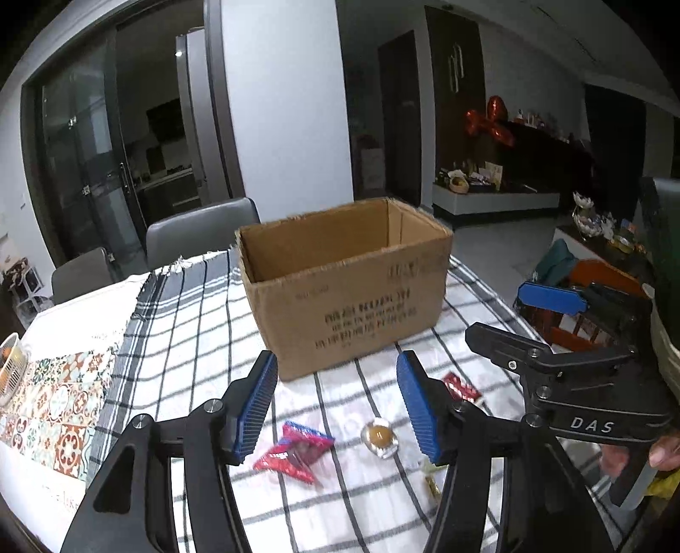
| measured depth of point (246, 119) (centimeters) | 105.8 |
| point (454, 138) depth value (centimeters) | 205.5 |
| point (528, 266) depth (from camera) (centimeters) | 170.8 |
